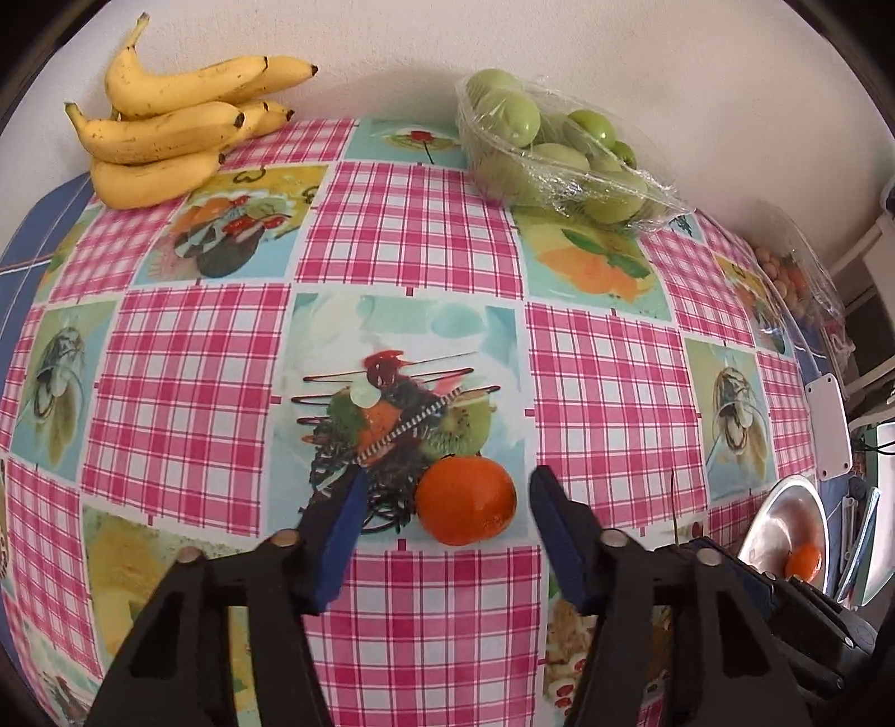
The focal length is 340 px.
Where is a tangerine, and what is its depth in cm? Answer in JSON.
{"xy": [464, 495], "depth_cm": 11.1}
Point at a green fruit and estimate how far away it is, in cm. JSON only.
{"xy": [504, 112], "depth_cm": 15.9}
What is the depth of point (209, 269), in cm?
15.7
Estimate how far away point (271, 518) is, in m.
0.125
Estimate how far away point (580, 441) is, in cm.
16.1
